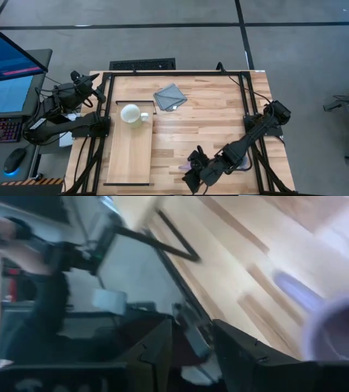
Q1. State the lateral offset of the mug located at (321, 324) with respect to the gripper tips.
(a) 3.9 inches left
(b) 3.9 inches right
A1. b

